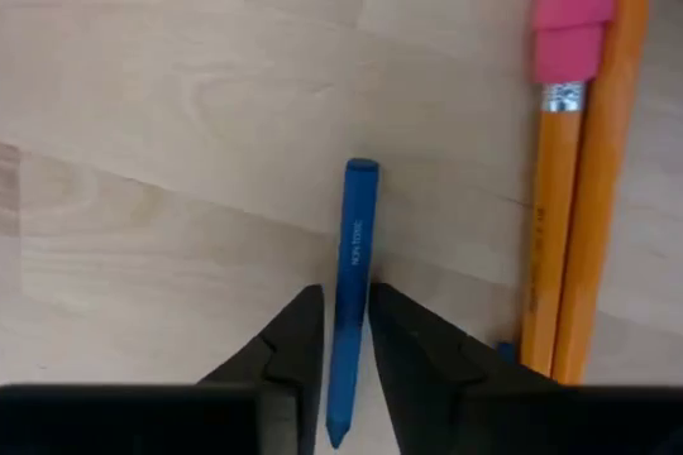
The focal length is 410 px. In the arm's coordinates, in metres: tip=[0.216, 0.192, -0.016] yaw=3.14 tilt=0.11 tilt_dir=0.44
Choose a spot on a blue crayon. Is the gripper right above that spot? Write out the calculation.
Blue crayon: pixel (348, 272)
Going straight down, the gripper lands at: (345, 299)
Offset right in the image ~ 0.000 m
Offset up in the image ~ 0.012 m
Image right, in the arm's axes = (cos(yaw), sin(yaw)) = (cos(3.14), sin(3.14)) = (-1.000, 0.002)
Image up, in the arm's axes = (-sin(yaw), cos(yaw)) = (-0.002, -1.000)
Move = offset right * image right + offset up * image up = 0.000 * (-1.000, 0.002) + 0.012 * (-0.002, -1.000) = (0.000, -0.012) m
Goal = tip + move = (0.216, 0.192) + (0.000, -0.012) = (0.216, 0.180) m
Distance to move = sqrt(0.000**2 + (-0.012)**2) = 0.012 m
Lined up (within 0.02 m)? 0.012 < 0.02, so yes
